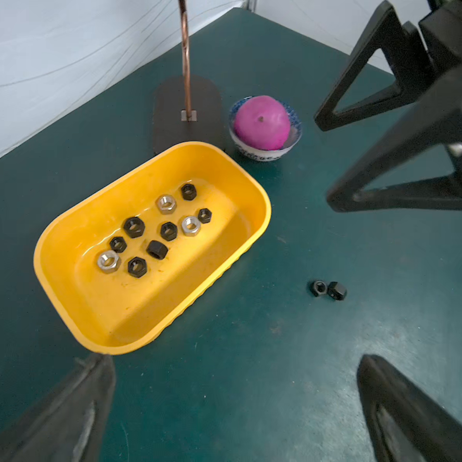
Operator: Is the claim 'the nut at 137,264 is not on the left side of the photo' correct?
Robot: no
Operator: In this photo, which edge of the pink ball faces toward the nut at 137,264: left or right?
Robot: left
